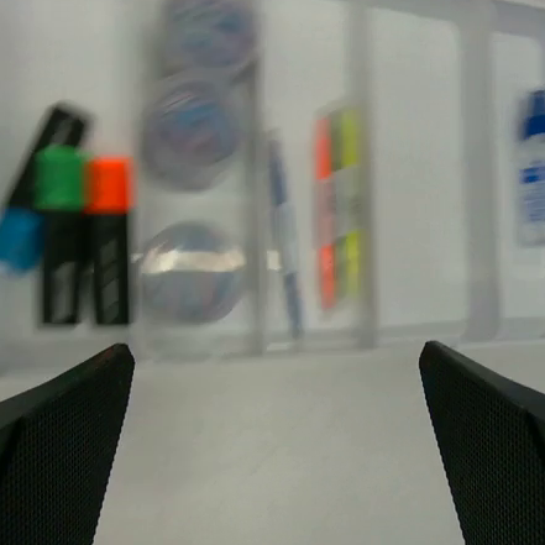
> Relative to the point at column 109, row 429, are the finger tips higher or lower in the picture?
Higher
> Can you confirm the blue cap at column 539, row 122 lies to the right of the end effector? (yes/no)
Yes
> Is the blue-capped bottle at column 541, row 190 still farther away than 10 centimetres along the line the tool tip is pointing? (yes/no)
Yes
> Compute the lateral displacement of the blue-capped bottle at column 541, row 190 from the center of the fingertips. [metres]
0.22 metres right
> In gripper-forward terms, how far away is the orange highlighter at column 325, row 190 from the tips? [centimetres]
20 centimetres
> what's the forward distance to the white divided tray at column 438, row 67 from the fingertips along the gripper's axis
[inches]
12 inches
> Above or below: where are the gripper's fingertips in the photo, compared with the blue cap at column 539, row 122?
Below
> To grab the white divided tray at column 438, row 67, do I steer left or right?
Right
